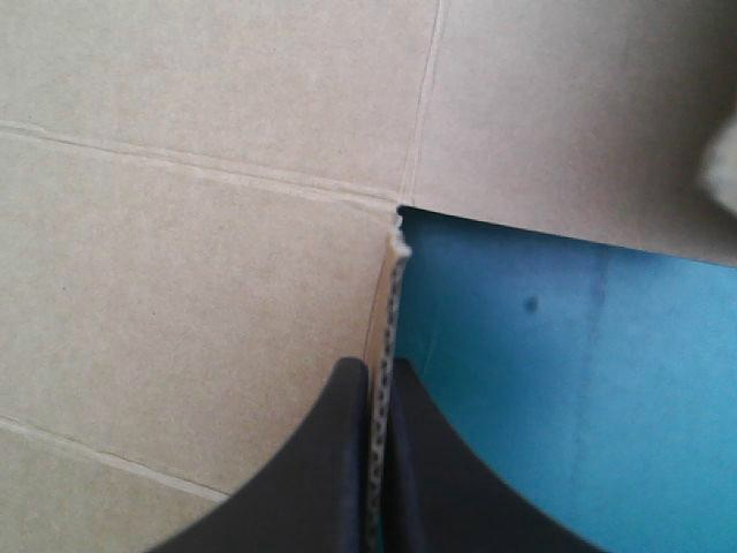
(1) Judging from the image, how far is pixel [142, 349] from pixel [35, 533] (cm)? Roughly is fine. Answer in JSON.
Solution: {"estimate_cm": 8}
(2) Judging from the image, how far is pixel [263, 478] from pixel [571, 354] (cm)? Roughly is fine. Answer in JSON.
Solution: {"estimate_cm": 14}
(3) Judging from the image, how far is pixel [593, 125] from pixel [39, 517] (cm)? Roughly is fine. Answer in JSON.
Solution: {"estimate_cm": 24}
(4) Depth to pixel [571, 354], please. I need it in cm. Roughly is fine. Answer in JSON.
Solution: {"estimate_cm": 19}
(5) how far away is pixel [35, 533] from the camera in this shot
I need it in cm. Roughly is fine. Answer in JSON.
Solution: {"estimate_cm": 21}
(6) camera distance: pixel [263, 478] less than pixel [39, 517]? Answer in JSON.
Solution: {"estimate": true}
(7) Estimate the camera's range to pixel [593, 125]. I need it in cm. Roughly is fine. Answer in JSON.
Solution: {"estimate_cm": 19}
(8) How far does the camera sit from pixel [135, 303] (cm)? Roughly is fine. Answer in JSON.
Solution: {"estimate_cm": 21}
